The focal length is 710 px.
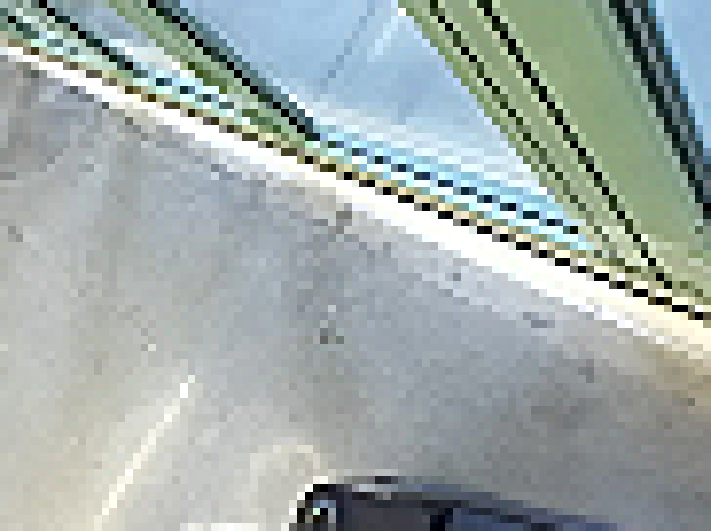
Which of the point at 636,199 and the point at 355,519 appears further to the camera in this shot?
the point at 355,519

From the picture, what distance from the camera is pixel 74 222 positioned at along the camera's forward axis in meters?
2.202

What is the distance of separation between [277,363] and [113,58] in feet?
4.014

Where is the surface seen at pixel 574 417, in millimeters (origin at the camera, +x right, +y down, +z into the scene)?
(352, 246, 1155)

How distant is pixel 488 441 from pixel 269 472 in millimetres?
485

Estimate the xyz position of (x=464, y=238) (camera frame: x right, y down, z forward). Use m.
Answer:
(0.213, -0.054, 1.386)

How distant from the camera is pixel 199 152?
6.441 ft

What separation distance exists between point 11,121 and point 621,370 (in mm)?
2462

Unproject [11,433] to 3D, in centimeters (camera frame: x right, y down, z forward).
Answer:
(-97.9, 47.9, 200.3)

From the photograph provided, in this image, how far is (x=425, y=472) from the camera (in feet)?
4.169

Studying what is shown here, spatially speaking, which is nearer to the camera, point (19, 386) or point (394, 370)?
point (394, 370)

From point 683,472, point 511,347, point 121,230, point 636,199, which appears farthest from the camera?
point 121,230

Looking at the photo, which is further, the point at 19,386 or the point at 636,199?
the point at 19,386

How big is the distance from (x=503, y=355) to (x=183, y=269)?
0.926 m

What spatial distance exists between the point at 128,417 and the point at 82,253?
613 mm

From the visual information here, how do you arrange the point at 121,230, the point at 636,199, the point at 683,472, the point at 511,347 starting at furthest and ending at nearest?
the point at 121,230, the point at 511,347, the point at 683,472, the point at 636,199

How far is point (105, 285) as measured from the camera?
199.9 centimetres

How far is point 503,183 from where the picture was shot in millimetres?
1294

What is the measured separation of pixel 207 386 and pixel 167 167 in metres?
0.710

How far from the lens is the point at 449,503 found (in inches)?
40.41

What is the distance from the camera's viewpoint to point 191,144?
1999mm

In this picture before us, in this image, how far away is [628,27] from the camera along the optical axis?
1.886 feet

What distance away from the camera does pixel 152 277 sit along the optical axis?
1896 millimetres
